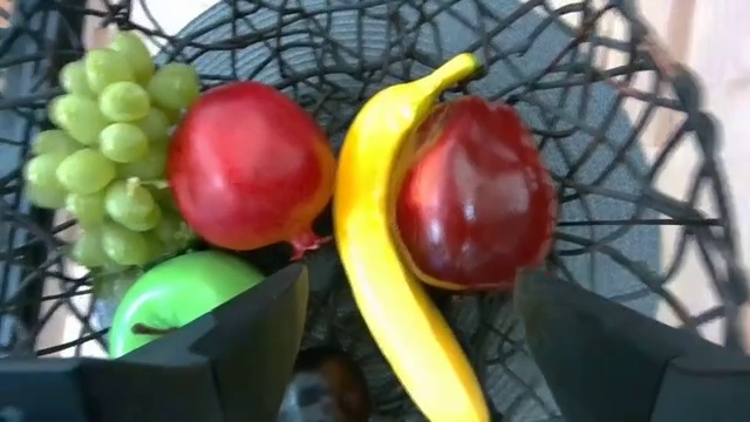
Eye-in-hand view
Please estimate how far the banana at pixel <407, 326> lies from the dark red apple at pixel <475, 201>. 7.0 cm
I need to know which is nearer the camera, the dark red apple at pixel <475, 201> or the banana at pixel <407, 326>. the dark red apple
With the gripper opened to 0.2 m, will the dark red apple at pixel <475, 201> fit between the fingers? yes
